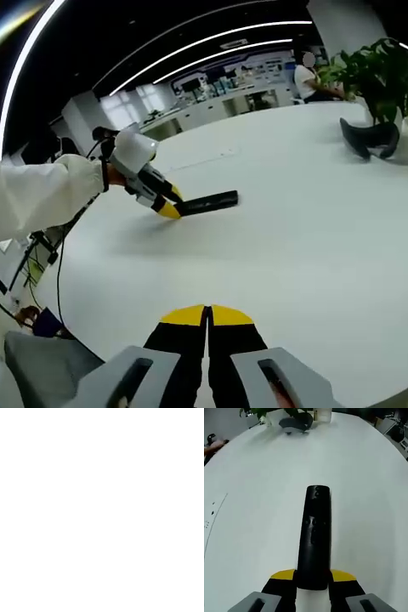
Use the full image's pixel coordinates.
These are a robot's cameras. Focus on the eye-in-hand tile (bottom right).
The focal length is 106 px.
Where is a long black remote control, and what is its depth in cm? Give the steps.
Position in the image: (313, 533)
Opposite edges: (300, 536), (331, 539)
Size in pixels = √((331 − 300)² + (539 − 536)²) = 31 px
True size ≈ 3.9 cm
Distance from the camera = focal length × true size / size in pixels = 106 × 3.9 / 31 = 13.3 cm
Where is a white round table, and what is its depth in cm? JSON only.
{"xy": [388, 499], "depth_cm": 17.7}
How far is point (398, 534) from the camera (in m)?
0.144
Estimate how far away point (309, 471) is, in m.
0.212
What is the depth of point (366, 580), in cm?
11.8
